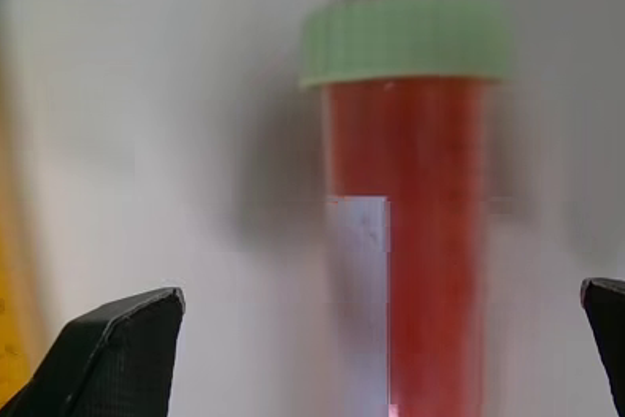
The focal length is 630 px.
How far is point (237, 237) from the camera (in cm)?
12.5
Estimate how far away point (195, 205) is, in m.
0.125
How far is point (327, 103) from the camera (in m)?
0.102
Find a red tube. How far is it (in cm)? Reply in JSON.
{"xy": [406, 135], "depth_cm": 9.7}
